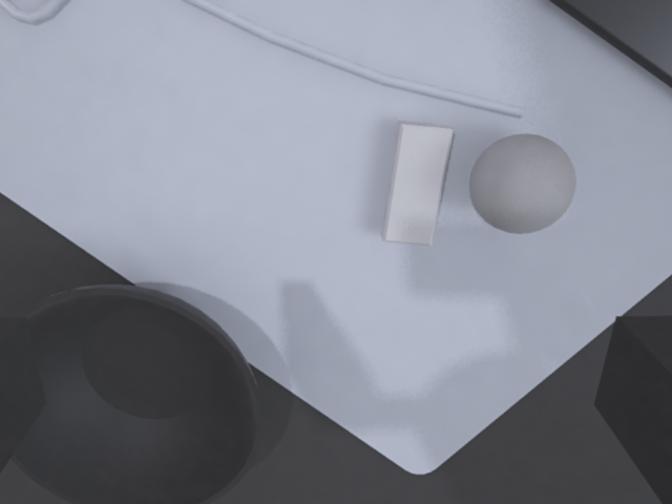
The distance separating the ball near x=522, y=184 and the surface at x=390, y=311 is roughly 9.3 centimetres.
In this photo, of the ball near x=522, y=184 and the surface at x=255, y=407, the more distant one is the surface at x=255, y=407.
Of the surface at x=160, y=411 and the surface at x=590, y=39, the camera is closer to the surface at x=590, y=39.
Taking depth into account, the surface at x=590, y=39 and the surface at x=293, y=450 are 24.4 centimetres apart.
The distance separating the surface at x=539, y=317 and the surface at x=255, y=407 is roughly 14.2 centimetres.
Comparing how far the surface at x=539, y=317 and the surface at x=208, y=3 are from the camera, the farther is the surface at x=539, y=317.
